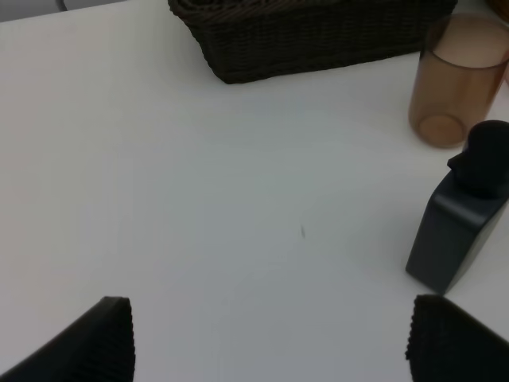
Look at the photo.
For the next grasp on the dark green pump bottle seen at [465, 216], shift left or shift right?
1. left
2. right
2
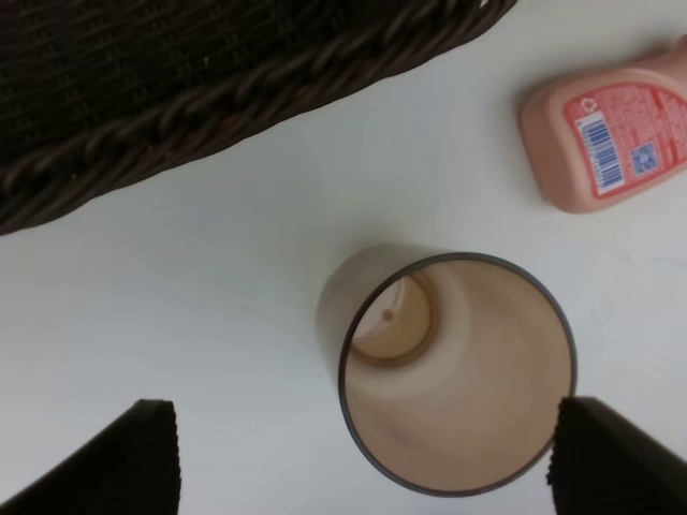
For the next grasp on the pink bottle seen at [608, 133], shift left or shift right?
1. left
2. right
2
